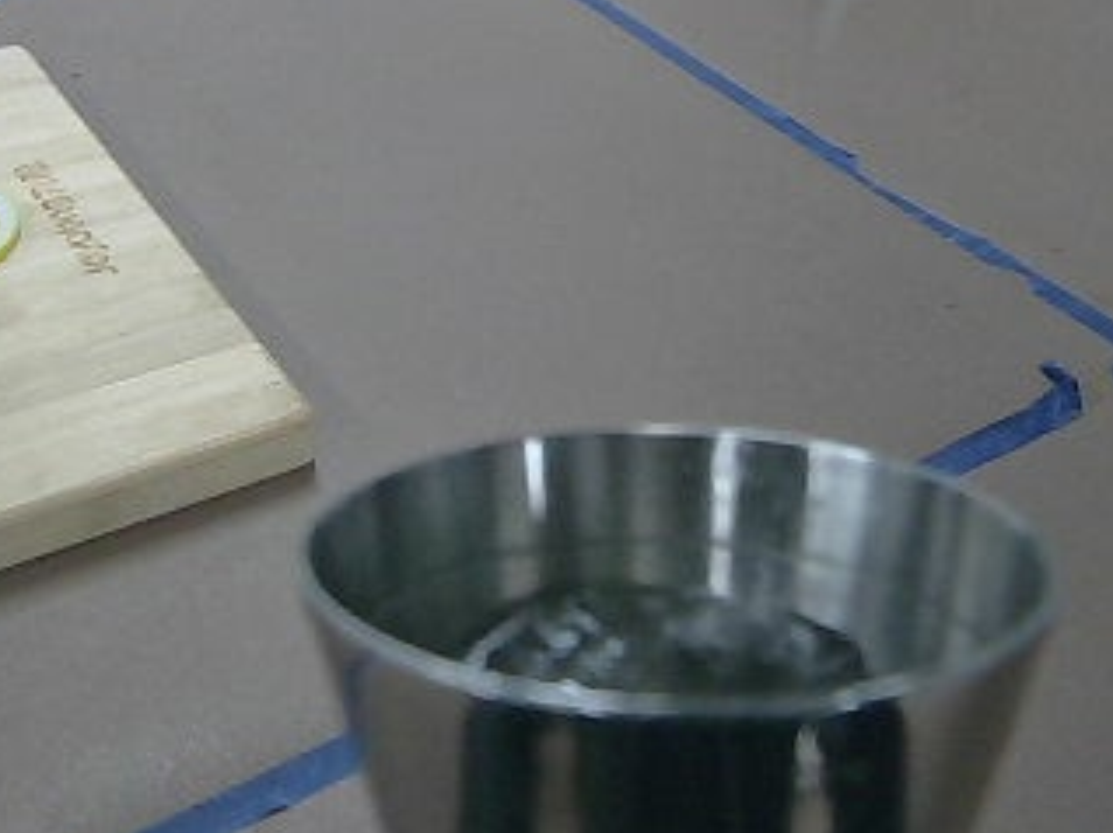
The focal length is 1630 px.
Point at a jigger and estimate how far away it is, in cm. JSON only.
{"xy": [677, 719], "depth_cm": 9.0}
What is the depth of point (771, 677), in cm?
13.2
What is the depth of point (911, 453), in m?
0.445
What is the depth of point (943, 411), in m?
0.461
